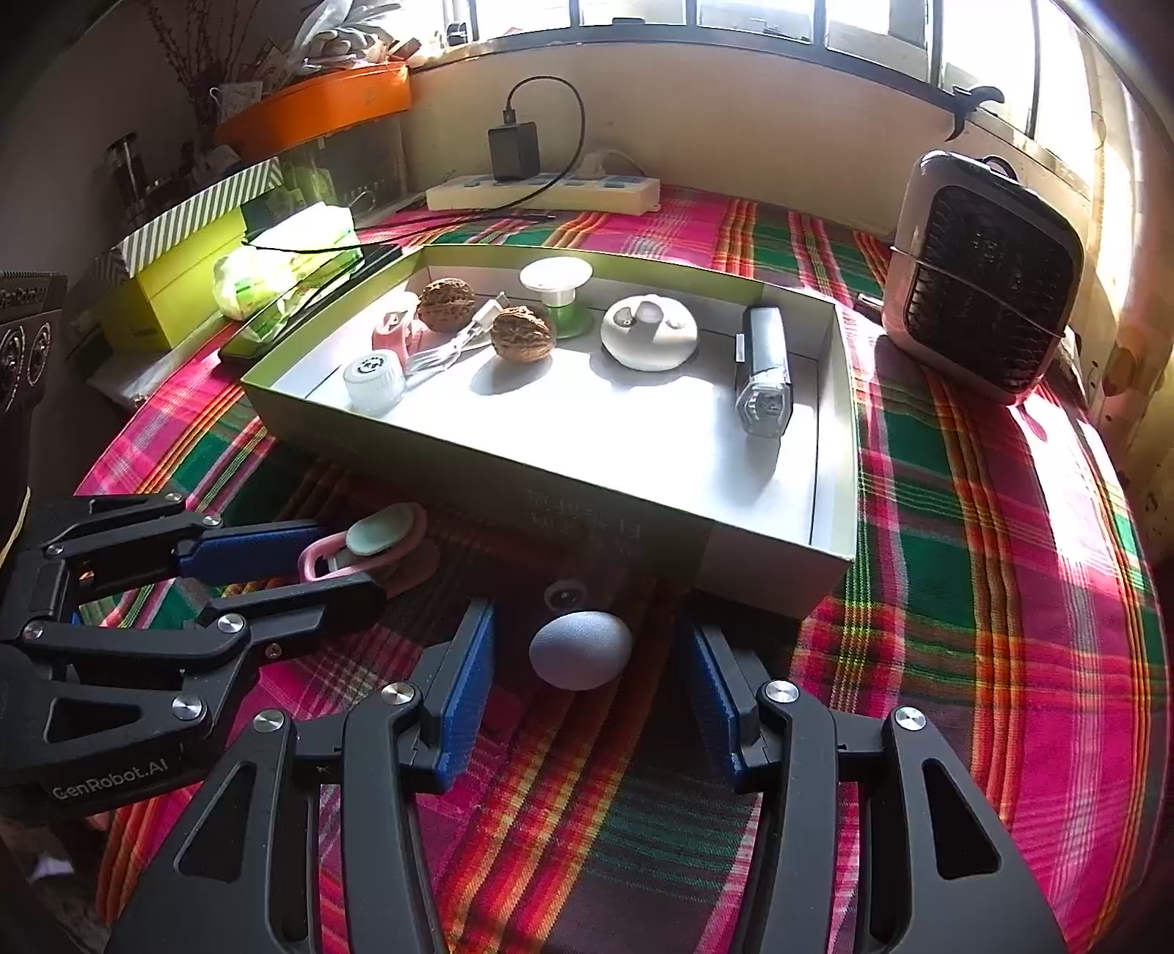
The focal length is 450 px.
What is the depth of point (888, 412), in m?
0.182
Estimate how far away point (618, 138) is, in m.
0.411
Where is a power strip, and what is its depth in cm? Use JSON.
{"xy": [613, 194], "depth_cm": 35.0}
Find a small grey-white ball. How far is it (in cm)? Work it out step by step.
Position in the image: (580, 650)
Edges: (529, 658), (631, 643)
Apparent size = sqrt((631 - 529)^2 + (658 - 643)^2) = 103 px
Real size ≈ 2.5 cm
Depth = focal length * real size / apparent size = 450 * 2.5 / 103 = 10.9 cm
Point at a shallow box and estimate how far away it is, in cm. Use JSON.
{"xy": [593, 455], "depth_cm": 16.6}
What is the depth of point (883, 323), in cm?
21.8
